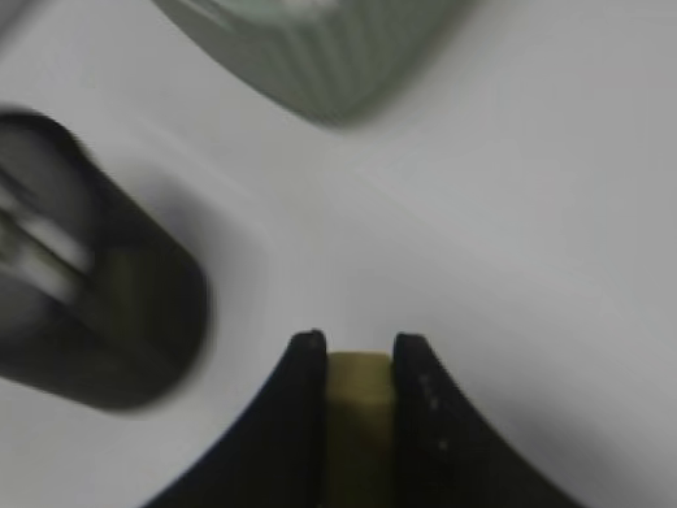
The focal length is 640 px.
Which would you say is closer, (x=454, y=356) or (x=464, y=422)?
(x=464, y=422)

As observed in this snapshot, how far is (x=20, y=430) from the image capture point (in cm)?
28.0

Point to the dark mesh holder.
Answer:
(72, 273)

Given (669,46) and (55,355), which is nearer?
(55,355)

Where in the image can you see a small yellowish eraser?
(357,422)

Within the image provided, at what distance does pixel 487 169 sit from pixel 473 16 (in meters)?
0.081

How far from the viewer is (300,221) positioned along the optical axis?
11.33 inches

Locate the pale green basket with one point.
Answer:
[329, 68]

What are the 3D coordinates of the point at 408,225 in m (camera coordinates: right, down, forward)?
(0.031, -0.013, 0.279)

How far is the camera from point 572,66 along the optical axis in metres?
0.288

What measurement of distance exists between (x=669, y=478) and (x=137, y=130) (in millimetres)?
273

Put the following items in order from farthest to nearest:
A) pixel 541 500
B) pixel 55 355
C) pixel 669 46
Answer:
pixel 669 46
pixel 55 355
pixel 541 500

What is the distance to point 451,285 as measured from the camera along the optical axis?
0.269 metres

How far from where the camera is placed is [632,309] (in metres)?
0.255

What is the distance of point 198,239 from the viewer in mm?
293

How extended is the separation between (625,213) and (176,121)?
211mm

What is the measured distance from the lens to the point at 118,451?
0.889 feet

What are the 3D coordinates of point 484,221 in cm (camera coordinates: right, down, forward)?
(6.3, -1.4, 27.4)

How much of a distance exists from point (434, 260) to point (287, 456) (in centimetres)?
20.0

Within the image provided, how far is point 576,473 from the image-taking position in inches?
9.48
